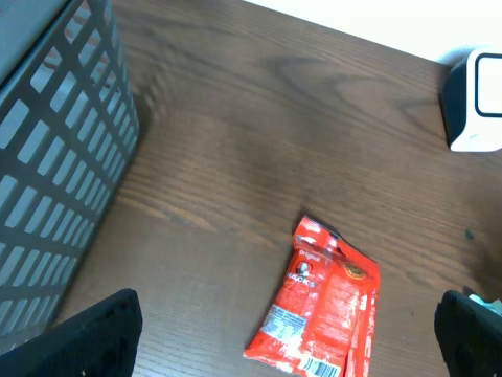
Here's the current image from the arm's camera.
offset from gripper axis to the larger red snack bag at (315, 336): right 0.032 m, down 0.229 m
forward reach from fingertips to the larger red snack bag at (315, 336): 0.185 m
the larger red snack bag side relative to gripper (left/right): right
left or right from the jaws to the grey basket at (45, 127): left
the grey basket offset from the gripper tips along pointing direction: 0.127 m
